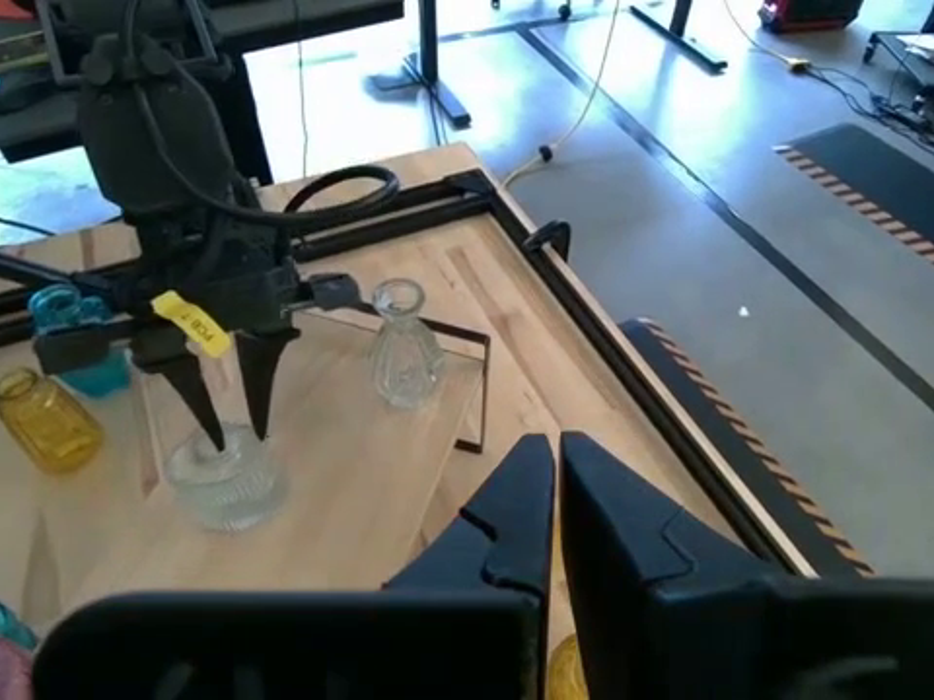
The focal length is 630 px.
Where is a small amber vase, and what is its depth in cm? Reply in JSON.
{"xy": [51, 426], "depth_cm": 59.4}
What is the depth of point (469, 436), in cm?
67.8
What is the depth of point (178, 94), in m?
0.290
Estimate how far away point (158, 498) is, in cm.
46.1
